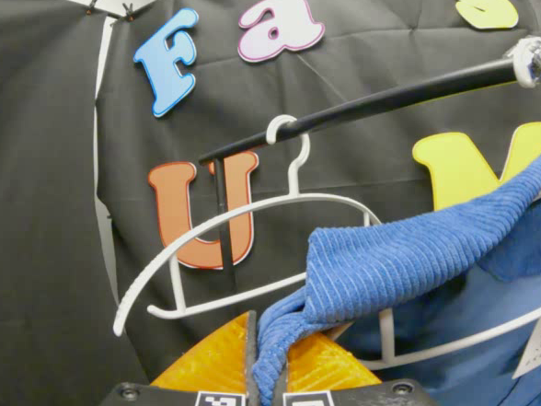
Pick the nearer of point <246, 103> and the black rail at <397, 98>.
black rail at <397, 98>
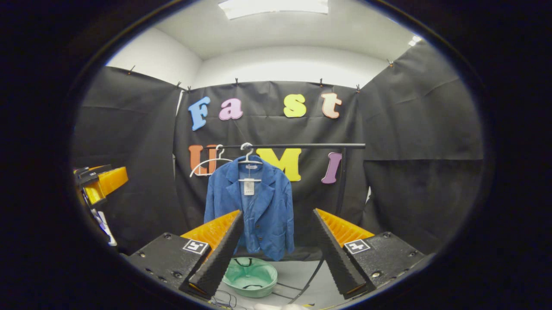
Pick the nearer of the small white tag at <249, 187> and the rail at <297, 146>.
rail
